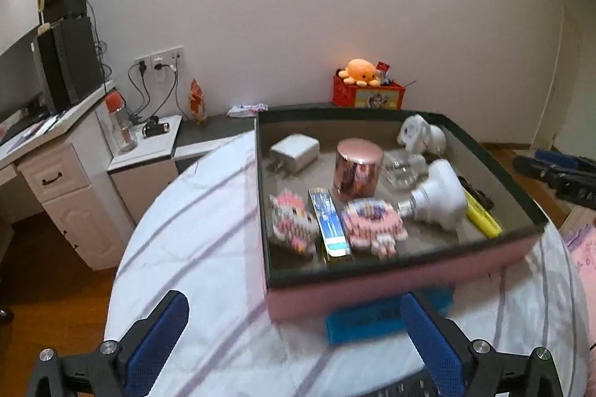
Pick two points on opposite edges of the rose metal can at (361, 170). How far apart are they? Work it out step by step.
Actual size ≈ 4.3 cm
Opposite edges: (335, 168), (379, 173)
Apparent size = √((379 - 335)² + (173 - 168)²) = 44 px
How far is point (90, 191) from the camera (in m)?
0.717
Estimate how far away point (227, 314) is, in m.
0.175
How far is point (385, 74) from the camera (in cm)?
119.1
